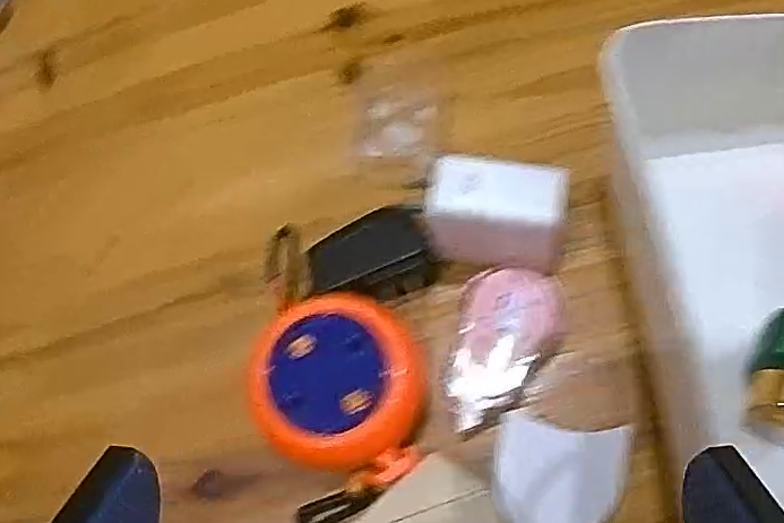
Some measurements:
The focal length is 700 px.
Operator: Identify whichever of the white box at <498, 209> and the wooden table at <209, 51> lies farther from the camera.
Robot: The wooden table
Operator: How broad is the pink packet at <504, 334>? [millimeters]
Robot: 42 millimeters
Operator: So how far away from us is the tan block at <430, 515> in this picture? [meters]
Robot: 0.270 meters
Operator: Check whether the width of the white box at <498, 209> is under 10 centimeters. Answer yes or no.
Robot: Yes
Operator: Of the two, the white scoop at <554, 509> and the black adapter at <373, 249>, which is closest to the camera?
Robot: The white scoop
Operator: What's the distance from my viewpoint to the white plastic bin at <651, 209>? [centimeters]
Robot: 24.8 centimeters
